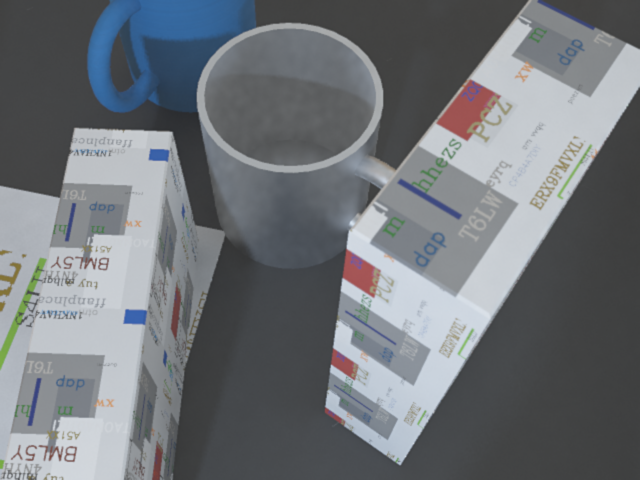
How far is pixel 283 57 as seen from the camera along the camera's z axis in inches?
13.63

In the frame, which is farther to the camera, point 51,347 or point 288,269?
point 288,269

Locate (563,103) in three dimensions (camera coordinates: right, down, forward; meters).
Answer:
(0.066, -0.037, 0.208)

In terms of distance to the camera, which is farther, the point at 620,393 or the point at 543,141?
the point at 620,393

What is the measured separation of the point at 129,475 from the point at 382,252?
119 millimetres

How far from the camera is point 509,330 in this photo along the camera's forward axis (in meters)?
0.363

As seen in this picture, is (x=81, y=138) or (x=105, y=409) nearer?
(x=105, y=409)

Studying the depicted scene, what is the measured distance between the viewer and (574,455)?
13.25 inches

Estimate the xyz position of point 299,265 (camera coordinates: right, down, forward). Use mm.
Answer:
(-10, 12, 372)

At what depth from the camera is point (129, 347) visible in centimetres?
25.5

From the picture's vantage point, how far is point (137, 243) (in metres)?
0.273

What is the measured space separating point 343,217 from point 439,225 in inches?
6.24

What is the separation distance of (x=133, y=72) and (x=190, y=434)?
0.194m

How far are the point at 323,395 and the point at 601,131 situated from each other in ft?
0.616

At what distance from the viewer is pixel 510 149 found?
200mm

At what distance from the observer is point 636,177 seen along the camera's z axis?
0.404 m

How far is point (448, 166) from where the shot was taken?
197 millimetres

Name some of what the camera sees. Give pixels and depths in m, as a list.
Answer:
- mug (291, 122): 0.390 m
